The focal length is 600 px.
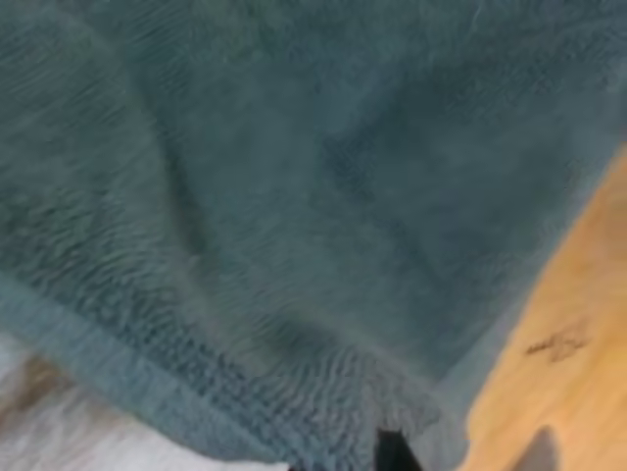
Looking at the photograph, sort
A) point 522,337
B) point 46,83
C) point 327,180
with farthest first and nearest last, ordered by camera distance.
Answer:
point 522,337
point 327,180
point 46,83

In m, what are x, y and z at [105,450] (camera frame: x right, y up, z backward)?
(-0.065, -0.060, -0.177)

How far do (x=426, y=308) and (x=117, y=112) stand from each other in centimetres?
9.0

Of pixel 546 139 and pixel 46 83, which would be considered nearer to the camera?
pixel 46 83

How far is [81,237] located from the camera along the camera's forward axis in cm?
10.3

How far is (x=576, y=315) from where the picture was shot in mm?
361

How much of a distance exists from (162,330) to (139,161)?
36 millimetres

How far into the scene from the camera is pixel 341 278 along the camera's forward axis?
14.6cm

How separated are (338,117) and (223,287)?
0.189 feet

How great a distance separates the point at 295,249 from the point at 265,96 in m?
0.04

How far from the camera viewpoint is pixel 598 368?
0.37 meters

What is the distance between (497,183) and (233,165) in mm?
82

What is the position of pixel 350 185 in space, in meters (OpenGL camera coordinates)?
(0.006, 0.016, -0.154)

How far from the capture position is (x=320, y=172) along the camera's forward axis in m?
0.15

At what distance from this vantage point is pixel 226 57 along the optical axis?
13.8 centimetres

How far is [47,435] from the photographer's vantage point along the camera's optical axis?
18.9 cm

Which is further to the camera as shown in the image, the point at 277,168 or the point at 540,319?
the point at 540,319

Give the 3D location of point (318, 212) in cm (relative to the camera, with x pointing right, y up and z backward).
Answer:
(-0.2, 0.8, -14.7)

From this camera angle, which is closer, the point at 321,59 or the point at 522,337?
the point at 321,59

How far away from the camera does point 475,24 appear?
0.586 ft

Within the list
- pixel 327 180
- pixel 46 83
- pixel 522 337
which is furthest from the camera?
pixel 522 337

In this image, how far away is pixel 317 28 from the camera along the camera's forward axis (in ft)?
0.50
